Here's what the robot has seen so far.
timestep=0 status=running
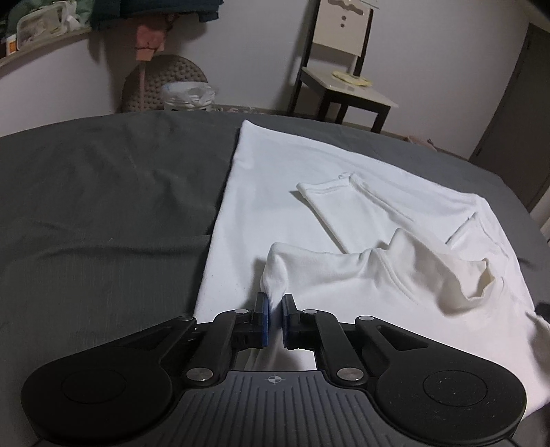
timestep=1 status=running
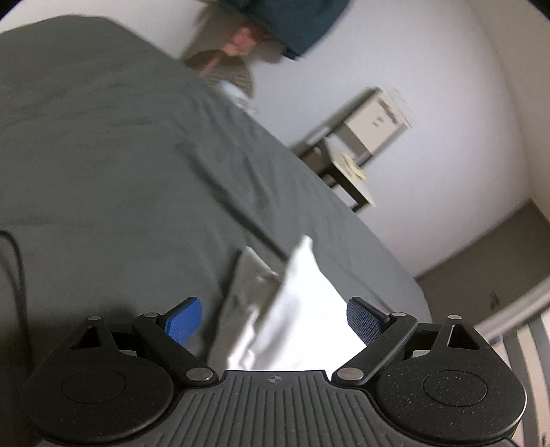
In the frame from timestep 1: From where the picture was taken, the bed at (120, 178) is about 7.3 inches away.
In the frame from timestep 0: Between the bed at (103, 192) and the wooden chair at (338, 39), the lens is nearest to the bed.
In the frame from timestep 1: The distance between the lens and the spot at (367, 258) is 21.2 inches.
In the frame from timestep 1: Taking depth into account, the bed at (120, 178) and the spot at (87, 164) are 1.3 inches apart.
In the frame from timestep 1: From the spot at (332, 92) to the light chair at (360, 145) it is 15.5 inches.
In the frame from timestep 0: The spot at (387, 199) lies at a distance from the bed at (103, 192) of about 10.2 inches.
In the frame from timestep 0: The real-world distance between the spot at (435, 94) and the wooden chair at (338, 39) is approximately 35.8 inches.
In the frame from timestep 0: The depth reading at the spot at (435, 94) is 54.4 inches.
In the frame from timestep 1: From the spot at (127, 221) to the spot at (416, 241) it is 96.4 inches.
